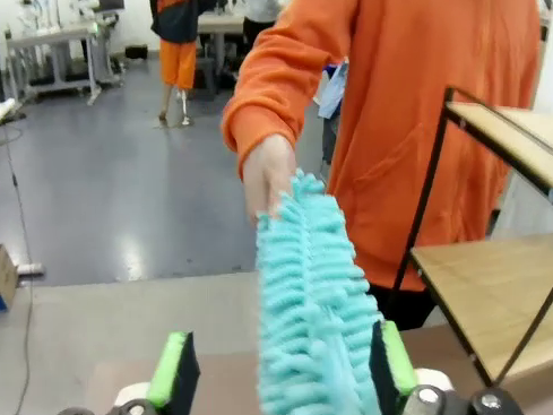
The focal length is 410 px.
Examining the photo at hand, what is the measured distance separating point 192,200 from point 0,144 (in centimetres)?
221.9

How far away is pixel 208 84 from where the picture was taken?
162.43 inches

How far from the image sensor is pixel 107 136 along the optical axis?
3.26 m

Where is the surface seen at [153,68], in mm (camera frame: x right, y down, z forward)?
(-1643, -1903, 5144)

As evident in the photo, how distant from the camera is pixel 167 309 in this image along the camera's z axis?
1.73 metres

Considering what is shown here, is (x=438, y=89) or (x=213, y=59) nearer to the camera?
(x=438, y=89)

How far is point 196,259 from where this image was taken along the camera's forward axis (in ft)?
6.62

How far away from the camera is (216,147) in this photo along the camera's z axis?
3096 millimetres

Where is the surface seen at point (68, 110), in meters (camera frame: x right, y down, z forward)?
(-2.153, -1.048, 3.806)

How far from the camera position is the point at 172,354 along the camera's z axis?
0.12 metres

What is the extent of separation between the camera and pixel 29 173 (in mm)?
2702

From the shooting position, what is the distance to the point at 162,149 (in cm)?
305.7

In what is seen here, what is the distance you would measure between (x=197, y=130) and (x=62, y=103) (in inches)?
73.28

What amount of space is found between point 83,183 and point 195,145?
3.050ft

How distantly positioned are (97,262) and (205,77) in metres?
2.83

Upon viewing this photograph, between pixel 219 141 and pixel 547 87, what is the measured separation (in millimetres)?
2364

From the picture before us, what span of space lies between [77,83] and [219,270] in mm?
3268

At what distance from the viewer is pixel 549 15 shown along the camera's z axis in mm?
1578

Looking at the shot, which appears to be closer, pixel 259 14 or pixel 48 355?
pixel 48 355

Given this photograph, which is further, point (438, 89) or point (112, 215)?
point (112, 215)

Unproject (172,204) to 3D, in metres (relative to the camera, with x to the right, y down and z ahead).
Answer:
(-0.632, -0.025, 2.427)

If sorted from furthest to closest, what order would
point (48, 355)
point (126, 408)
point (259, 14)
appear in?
point (259, 14) > point (48, 355) > point (126, 408)

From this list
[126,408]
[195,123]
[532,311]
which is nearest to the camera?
[126,408]
